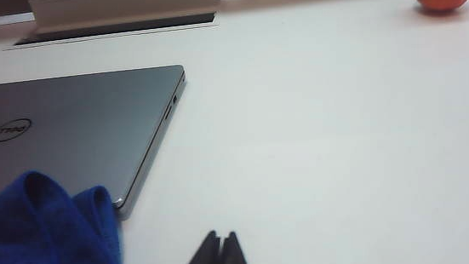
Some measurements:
Quick check: fingertips to the laptop at (88, 130), along the approach axis, how far, in millimetres?
243 mm
What left-right shift would put the TCP in line with the laptop at (88, 130), in millimetres?
left by 164 mm
